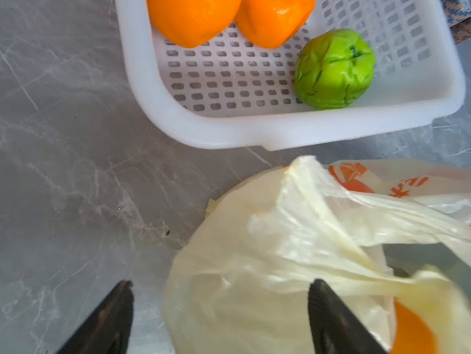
Let me know if the white basket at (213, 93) or the green fruit at (337, 59) is nearer to the fingertips. Tell me briefly.
Should be the white basket.
